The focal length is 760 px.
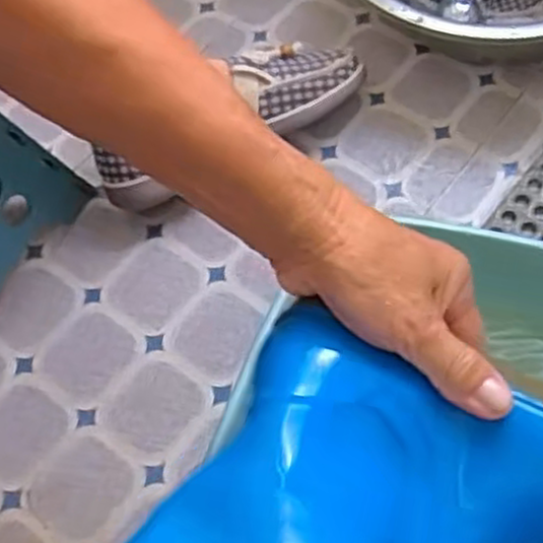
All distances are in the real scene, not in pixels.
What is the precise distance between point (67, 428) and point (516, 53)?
519 millimetres

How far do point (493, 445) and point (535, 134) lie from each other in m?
0.400

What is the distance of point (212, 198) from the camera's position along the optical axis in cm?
34.9

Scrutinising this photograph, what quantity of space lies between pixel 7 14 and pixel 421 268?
199 mm

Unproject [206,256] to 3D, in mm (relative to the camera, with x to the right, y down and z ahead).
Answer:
(-53, -14, 673)

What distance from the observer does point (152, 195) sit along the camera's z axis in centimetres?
66.2

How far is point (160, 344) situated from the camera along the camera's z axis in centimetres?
64.4

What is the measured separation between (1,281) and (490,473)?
0.497 metres

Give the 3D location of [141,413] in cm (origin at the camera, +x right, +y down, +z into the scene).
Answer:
(-9.8, 11.0, 62.2)

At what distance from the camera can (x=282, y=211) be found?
0.334 metres

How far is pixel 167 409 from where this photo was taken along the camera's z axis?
616 millimetres

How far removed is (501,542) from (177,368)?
13.16 inches

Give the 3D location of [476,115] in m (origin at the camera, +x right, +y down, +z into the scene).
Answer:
(0.190, -0.146, 0.681)

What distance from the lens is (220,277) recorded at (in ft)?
2.162

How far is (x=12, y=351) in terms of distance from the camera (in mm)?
670

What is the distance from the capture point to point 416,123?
69.6 centimetres

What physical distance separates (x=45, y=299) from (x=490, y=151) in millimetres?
408

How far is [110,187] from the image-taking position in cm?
66.6

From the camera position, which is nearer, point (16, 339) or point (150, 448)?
point (150, 448)
